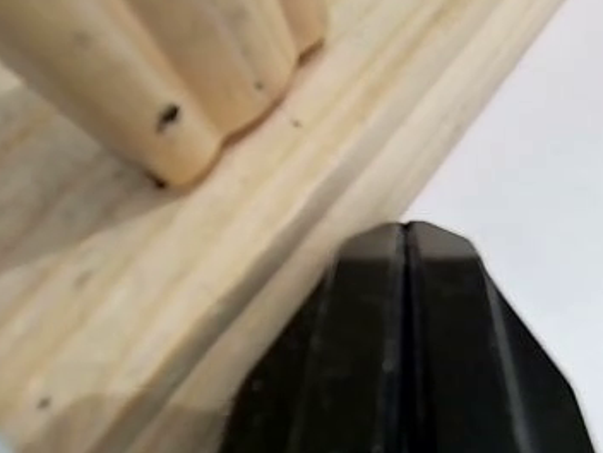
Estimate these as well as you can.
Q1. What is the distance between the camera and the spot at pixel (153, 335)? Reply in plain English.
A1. 7.7 centimetres.

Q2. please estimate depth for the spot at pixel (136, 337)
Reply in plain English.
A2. I'd estimate 7.7 centimetres.

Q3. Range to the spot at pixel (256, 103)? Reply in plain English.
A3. Roughly 8.7 centimetres.

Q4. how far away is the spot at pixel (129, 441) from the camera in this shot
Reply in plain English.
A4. The depth is 7.5 centimetres.

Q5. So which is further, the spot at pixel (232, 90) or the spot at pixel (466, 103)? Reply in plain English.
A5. The spot at pixel (466, 103) is deeper.

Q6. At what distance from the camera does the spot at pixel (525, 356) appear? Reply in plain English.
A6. The depth is 6.6 centimetres.

